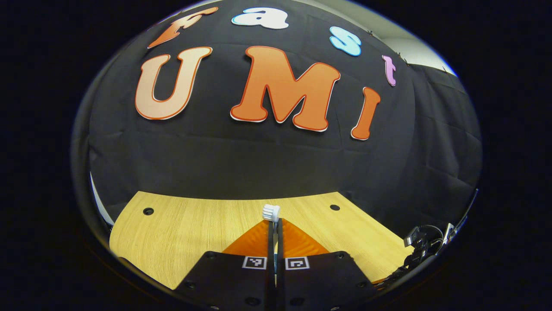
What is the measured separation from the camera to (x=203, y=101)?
36.2 cm

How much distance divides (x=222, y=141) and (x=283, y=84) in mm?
309

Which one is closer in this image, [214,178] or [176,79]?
[176,79]

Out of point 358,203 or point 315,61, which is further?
point 358,203

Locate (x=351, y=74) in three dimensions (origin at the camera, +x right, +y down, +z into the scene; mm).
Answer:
(360, -445, 465)

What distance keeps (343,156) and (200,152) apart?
65.0 cm

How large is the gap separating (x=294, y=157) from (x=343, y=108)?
1.104 feet

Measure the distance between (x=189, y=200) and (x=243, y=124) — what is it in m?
0.44

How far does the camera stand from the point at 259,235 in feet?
0.33

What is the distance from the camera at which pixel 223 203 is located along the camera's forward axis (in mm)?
527

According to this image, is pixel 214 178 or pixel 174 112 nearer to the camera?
pixel 174 112

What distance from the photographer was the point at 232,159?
474 millimetres

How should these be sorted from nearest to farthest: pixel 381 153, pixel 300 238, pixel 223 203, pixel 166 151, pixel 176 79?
pixel 300 238 → pixel 176 79 → pixel 166 151 → pixel 223 203 → pixel 381 153

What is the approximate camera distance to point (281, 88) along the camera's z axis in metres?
0.42

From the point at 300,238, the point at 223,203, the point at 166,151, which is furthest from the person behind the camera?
the point at 223,203

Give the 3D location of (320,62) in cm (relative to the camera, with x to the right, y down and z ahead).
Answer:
(18.2, -43.7, 40.6)

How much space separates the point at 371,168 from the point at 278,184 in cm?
67.0

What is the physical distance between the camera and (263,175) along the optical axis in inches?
21.32

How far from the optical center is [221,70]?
0.33m

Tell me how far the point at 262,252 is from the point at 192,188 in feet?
1.71

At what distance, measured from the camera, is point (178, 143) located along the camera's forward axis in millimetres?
387

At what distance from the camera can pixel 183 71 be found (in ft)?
0.94

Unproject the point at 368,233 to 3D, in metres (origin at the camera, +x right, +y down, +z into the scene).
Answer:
(0.406, 0.376, 0.402)
